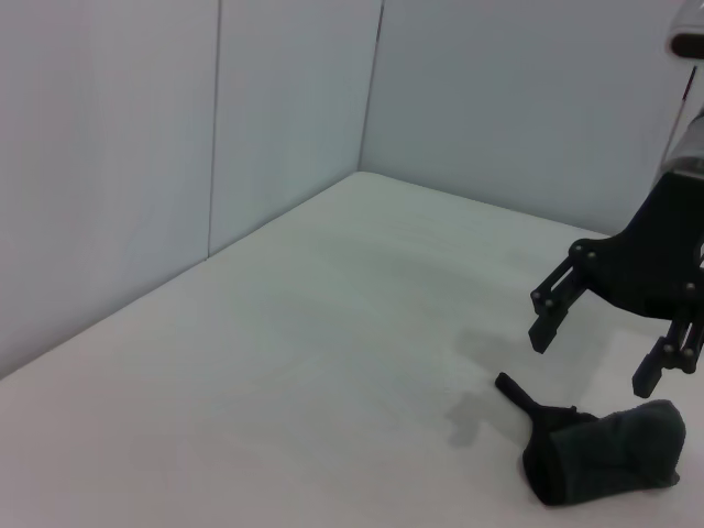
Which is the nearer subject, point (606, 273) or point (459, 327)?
point (606, 273)

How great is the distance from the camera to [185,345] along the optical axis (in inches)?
21.15

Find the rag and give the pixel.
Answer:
(605, 451)

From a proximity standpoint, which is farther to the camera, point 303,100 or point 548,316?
point 303,100

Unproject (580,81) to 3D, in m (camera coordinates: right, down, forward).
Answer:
(0.290, -0.228, 0.832)

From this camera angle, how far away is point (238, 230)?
718mm

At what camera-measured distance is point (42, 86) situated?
433 mm

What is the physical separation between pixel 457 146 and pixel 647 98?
9.43 inches

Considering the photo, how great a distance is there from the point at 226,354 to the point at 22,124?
0.725ft

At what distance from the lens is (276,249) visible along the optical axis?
71.6 cm

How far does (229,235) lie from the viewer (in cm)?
70.6

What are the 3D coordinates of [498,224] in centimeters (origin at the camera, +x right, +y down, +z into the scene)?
(20.0, -5.5, 86.9)

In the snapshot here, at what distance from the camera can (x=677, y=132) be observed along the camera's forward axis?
0.81 meters

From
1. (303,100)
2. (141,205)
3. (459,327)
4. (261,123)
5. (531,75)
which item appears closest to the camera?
(141,205)

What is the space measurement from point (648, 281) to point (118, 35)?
1.285 ft

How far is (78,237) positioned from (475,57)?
57.5 cm

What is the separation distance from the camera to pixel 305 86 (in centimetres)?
75.3

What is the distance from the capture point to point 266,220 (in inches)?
30.39
